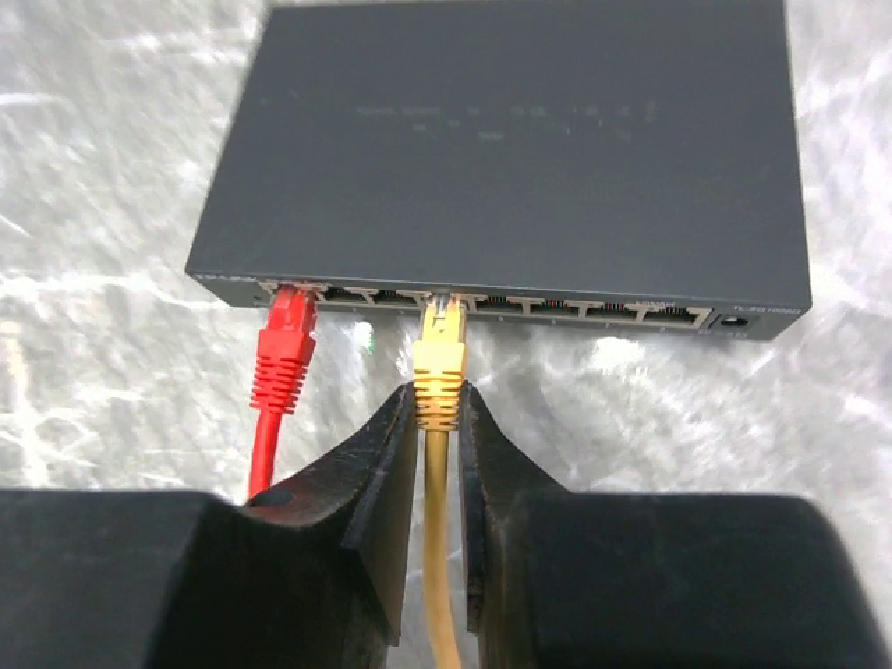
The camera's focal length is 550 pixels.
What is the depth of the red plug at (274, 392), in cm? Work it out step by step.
Physical size ≈ 1.3 cm
Edges: (253, 390), (298, 395)
Size in the image = √((298 − 253)² + (395 − 390)²) = 45 px
Distance = focal length × physical size / size in the image = 550 × 1.3 / 45 = 15.9 cm
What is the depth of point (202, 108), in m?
0.21
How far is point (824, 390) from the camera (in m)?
0.17
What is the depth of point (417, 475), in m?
0.18
